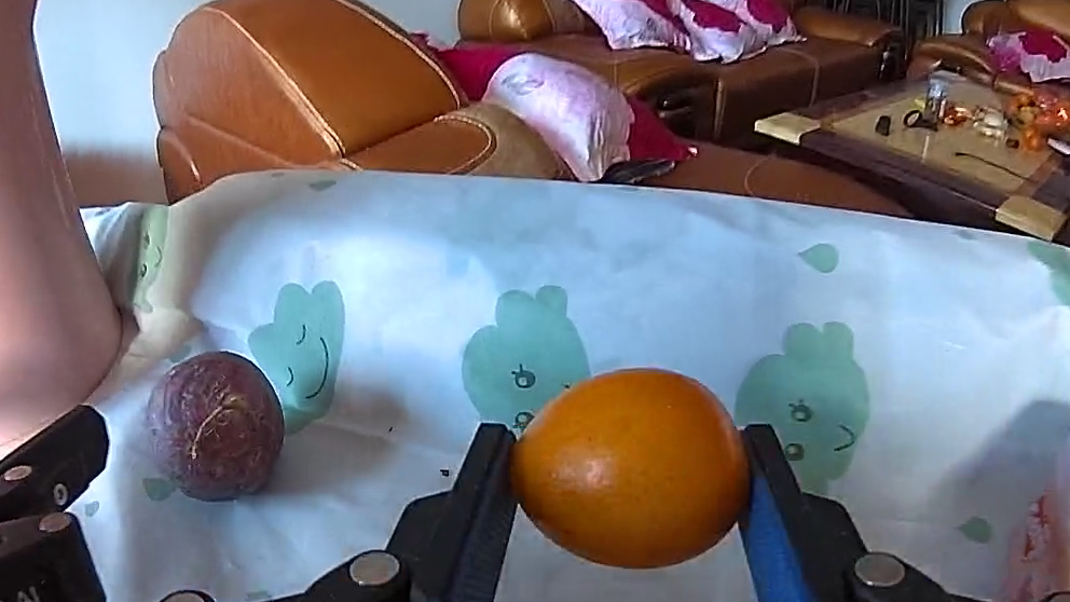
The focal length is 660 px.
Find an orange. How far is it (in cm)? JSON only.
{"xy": [633, 470], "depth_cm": 10.0}
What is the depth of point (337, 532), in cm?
18.5
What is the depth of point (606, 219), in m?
0.240
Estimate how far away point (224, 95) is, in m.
1.110
